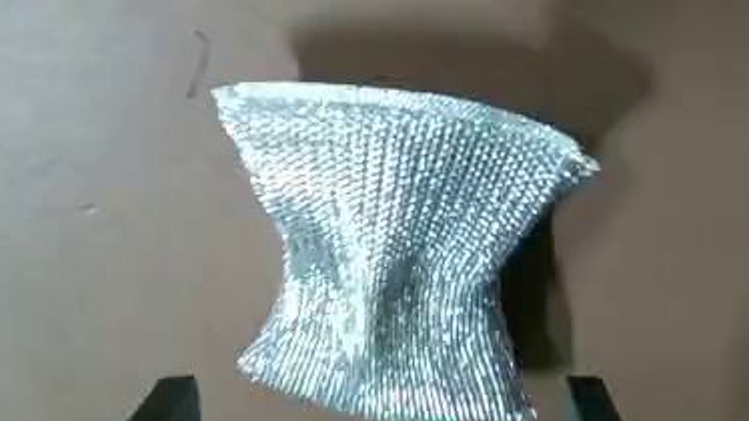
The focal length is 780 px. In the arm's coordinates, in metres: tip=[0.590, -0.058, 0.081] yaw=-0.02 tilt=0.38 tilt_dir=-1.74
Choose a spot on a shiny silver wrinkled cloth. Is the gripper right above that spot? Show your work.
Shiny silver wrinkled cloth: at (401, 197)
Spot straight below the gripper: (407, 251)
Offset right in the image ~ 0.000 m
Offset up in the image ~ 0.017 m
Image right, in the arm's axes = (cos(yaw), sin(yaw)) = (cos(-0.02), sin(-0.02)) = (1.000, -0.020)
Image up, in the arm's axes = (-sin(yaw), cos(yaw)) = (0.020, 1.000)
Move = offset right * image right + offset up * image up = 0.000 * (1.000, -0.020) + 0.017 * (0.020, 1.000) = (0.000, 0.017) m
New position = tip + move = (0.590, -0.058) + (0.000, 0.017) = (0.590, -0.041) m
Distance to move = sqrt(0.000**2 + 0.017**2) = 0.017 m
Lined up (within 0.02 m)? 0.017 < 0.02, so yes
